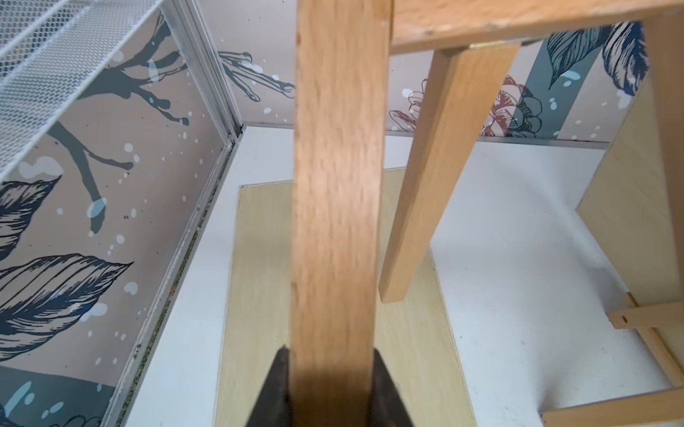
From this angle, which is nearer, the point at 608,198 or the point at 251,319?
the point at 608,198

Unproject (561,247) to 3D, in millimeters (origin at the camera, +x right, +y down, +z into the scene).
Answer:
(313, 42, 489)

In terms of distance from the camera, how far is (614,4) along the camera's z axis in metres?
0.07

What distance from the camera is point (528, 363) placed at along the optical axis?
0.42 meters

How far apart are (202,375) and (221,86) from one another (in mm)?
456

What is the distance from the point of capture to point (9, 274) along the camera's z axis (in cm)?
30.9

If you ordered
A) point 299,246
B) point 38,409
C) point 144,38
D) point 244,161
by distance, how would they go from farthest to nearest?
point 244,161 → point 144,38 → point 38,409 → point 299,246

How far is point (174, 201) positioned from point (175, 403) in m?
0.28

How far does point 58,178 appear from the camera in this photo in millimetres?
342

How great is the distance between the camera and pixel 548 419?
38.2 cm

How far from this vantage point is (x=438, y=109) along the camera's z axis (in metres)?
0.10

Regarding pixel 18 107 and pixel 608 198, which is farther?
pixel 608 198

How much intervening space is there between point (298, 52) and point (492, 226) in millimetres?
509

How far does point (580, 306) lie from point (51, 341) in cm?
63.9

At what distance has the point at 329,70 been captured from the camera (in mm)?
61

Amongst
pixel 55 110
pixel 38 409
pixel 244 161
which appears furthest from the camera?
pixel 244 161

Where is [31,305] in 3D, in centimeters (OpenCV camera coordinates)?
(-32.7, 9.0, 33.4)

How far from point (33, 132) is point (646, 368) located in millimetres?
639

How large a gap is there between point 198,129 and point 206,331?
0.34 metres

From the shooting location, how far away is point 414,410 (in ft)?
1.29

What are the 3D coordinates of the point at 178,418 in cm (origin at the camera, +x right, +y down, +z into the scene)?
(-19.7, 22.8, 40.4)

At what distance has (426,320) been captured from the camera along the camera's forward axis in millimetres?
440

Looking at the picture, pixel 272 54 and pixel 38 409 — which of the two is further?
pixel 272 54
